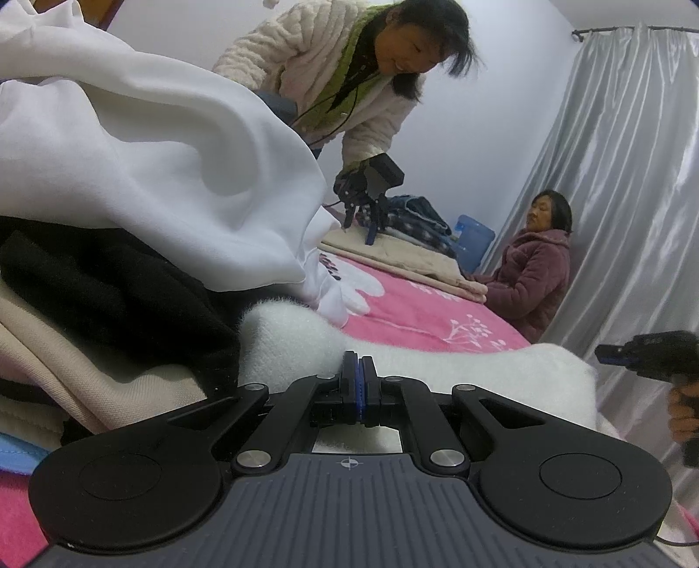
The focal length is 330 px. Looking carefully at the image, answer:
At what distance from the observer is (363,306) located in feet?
1.140

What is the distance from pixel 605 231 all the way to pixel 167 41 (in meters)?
2.261

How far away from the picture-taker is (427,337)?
1.174ft

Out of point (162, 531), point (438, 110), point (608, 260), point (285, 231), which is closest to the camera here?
point (162, 531)

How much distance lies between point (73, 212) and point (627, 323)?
147.8 centimetres

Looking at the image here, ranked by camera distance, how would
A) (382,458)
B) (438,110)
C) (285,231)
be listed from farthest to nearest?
(438,110), (285,231), (382,458)

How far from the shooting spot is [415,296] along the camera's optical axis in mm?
483

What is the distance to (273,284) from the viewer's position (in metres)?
0.151

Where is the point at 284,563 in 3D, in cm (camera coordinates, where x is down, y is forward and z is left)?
(4.0, 3.4, 1.0)

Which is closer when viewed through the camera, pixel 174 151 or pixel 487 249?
pixel 174 151

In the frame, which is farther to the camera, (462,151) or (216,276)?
(462,151)

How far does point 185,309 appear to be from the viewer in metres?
0.094

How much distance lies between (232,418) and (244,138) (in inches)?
4.45

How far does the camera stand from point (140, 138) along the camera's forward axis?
99 millimetres

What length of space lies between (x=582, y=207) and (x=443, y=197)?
769 mm

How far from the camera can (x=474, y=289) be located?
0.651 metres

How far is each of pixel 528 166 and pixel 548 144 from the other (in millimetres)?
196

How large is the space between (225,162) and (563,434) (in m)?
0.152

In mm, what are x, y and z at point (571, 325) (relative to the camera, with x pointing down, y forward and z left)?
(167, 1201, -979)

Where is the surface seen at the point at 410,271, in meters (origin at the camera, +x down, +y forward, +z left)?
(-0.028, 0.558, -0.103)

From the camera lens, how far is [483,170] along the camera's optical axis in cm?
166.6

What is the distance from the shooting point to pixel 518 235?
1321mm

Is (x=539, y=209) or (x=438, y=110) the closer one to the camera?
(x=539, y=209)
